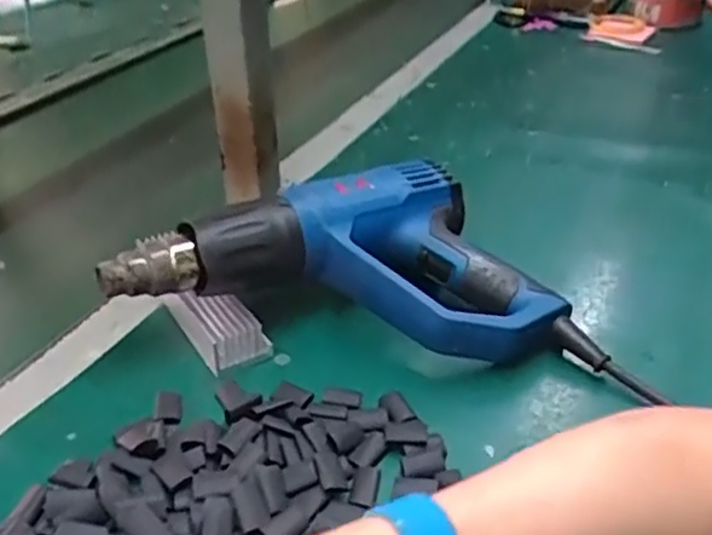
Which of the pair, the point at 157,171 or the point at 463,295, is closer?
the point at 463,295

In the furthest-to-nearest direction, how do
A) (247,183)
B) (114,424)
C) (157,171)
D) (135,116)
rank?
(135,116), (157,171), (247,183), (114,424)

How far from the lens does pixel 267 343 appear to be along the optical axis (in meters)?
0.50

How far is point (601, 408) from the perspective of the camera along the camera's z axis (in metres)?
0.46

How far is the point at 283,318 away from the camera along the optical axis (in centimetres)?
50.4

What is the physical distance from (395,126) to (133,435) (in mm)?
540

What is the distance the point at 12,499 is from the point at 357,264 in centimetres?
25.0

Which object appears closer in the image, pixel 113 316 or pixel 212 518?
pixel 212 518

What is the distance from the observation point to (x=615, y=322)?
0.53 metres

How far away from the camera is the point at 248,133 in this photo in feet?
2.07

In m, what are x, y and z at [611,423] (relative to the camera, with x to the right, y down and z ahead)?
(0.101, 0.061, 0.280)

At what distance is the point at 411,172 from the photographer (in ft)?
1.81

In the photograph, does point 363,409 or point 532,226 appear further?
point 532,226

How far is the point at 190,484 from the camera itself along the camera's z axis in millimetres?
389

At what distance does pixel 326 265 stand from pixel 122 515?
0.21 meters

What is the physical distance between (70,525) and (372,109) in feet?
1.96

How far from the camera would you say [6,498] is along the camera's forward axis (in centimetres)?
39.3

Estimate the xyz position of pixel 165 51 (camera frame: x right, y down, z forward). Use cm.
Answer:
(-32.0, -36.1, 118.9)

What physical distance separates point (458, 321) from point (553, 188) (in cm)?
31.2

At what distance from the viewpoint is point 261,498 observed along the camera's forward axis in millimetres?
377

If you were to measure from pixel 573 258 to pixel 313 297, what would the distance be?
1.198ft

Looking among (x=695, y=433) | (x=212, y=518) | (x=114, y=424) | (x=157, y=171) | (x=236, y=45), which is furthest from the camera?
(x=157, y=171)

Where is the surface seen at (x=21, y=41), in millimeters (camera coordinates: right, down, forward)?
(-559, -377, 1188)
